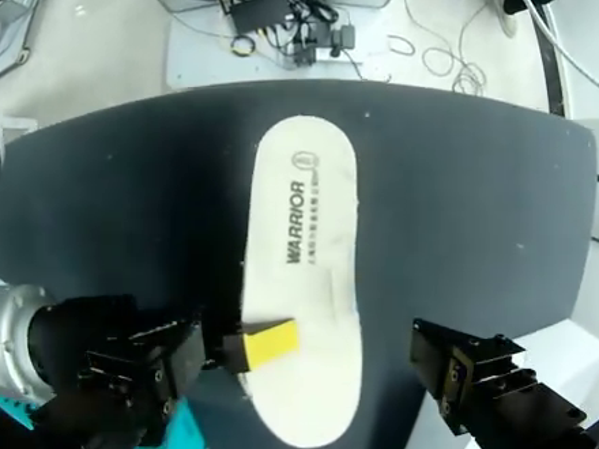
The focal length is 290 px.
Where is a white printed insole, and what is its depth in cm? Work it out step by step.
Location: (304, 393)
Endpoints: (244, 284), (353, 280)
Apparent span = sqrt((353 - 244)^2 + (284 - 280)^2) = 109 px
Physical span: about 6.9 cm
Distance from the camera = focal length * physical span / apparent span = 290 * 6.9 / 109 = 18.4 cm
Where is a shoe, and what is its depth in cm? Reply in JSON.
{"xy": [509, 26], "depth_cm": 93.8}
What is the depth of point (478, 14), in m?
0.945
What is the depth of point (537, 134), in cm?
31.3
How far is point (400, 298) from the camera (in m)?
0.342
